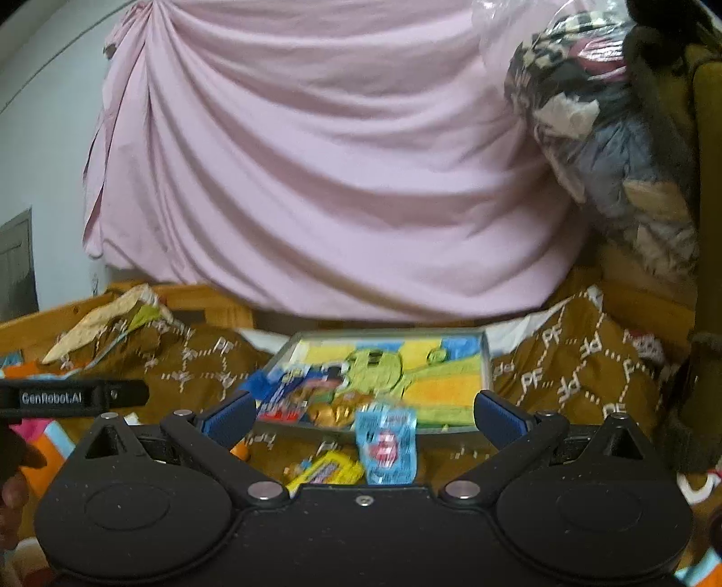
distance from camera to pixel (198, 67) ... 57.6 centimetres
pixel (231, 168) z-depth ... 60.9 centimetres
pixel (379, 294) or pixel (591, 87) farther away ... pixel (379, 294)
sensor-to-pixel (520, 292) distance ... 58.6 centimetres
pixel (101, 348) distance from viewpoint ... 45.0 centimetres
pixel (185, 192) range from camera ... 63.6 centimetres
line length pixel (231, 168) to pixel (101, 348) ... 43.1 centimetres
